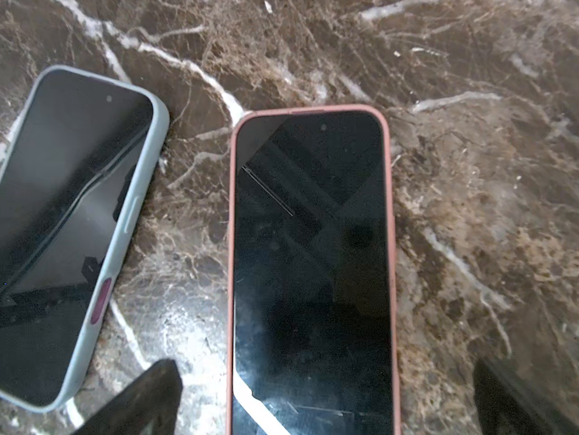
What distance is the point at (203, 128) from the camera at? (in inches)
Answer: 6.5in
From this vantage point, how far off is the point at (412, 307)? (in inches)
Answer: 5.3in
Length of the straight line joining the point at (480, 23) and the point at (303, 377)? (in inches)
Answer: 7.0in
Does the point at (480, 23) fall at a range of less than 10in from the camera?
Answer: yes
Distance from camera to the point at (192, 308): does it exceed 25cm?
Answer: no
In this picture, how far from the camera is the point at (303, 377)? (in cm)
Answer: 13.6cm
